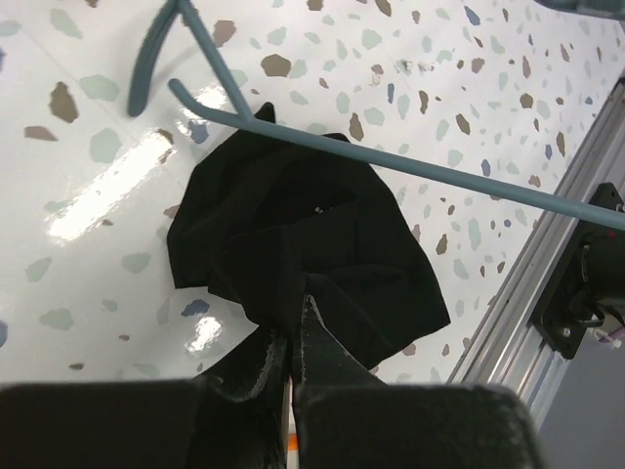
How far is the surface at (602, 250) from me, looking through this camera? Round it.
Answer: 38 cm
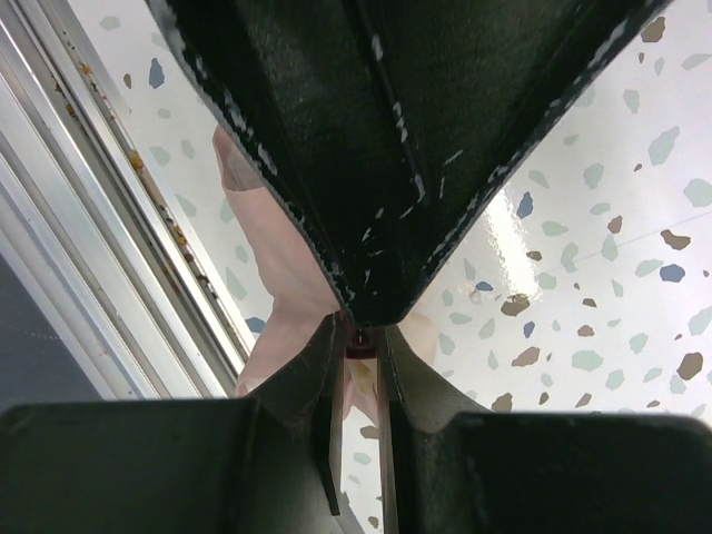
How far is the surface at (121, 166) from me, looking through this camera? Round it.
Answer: 27 cm
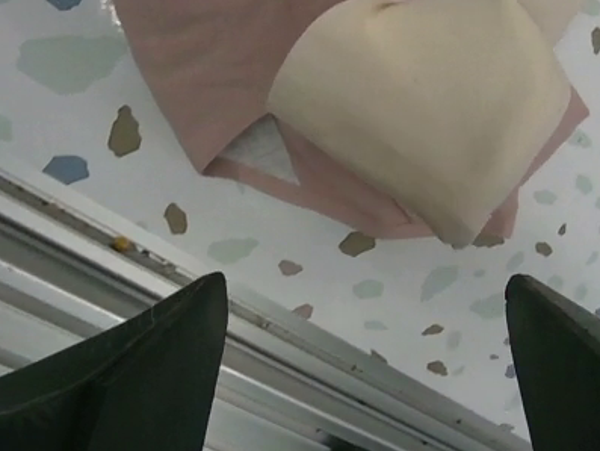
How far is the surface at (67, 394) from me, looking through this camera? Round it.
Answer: 8 cm
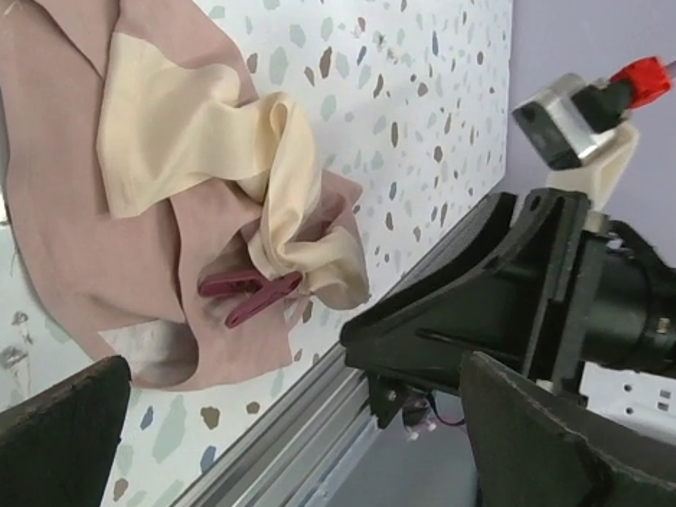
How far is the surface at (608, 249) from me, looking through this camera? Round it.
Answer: 27 cm
